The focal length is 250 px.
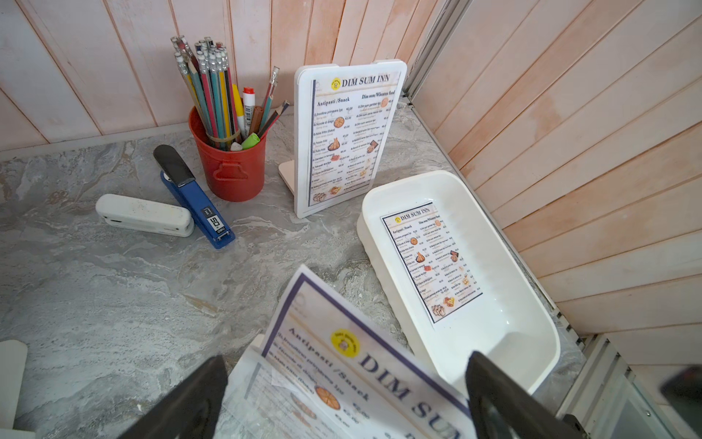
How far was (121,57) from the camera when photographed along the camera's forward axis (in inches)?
13.07

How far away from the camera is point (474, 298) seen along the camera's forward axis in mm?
459

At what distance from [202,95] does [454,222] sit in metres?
0.464

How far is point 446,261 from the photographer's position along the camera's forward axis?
18.64 inches

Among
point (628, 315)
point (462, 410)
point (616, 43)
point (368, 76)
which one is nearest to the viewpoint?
point (462, 410)

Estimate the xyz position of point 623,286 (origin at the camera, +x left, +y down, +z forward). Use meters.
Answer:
(-0.550, 0.115, 0.484)

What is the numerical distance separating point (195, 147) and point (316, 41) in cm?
28.4

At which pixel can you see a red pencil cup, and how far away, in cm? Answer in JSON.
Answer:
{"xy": [231, 170], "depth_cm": 32.8}

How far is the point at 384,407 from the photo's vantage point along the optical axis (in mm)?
110

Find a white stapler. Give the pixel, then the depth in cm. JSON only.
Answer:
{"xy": [144, 214], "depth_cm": 31.3}

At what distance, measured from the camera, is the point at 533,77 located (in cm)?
48.4

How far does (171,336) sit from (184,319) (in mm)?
21

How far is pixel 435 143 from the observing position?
0.623 meters

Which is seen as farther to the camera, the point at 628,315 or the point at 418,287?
the point at 628,315

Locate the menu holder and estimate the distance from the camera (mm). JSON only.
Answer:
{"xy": [348, 137], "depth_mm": 353}

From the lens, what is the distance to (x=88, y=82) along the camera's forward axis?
334 millimetres

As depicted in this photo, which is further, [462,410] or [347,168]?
[347,168]

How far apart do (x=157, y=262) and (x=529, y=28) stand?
0.732 meters

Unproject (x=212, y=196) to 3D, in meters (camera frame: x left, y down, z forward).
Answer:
(0.208, -0.041, 0.388)

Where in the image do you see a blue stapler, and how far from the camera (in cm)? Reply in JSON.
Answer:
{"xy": [197, 205], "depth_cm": 33.2}

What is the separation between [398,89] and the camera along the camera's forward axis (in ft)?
1.136
